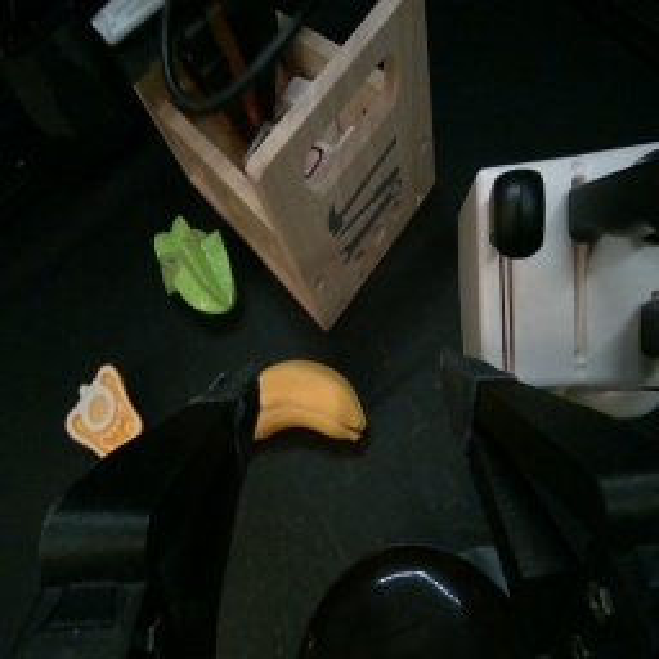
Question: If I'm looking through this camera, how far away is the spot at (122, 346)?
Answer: Estimated at 0.343 m.

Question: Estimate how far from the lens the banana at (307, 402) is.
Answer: Somewhere near 0.257 m.

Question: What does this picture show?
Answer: A black gripper is open over a dark surface with toy food pieces, a wooden toolbox and a pale block with black-handled items in it.

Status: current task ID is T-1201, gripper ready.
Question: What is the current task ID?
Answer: The current task ID is T-1201.

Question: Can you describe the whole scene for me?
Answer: Two black gripper jaws reach in from the bottom over a dark surface, with a yellow toy banana piece between them. To the left are a green leafy-looking toy and a small orange and cream piece. Behind them stands a wooden toolbox with tool pictures on its side, and a pale block holding black-handled items is on the right.

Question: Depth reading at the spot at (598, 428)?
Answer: The camera is 0.086 m from the spot at (598, 428).

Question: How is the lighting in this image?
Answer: Dim, with dark surroundings.

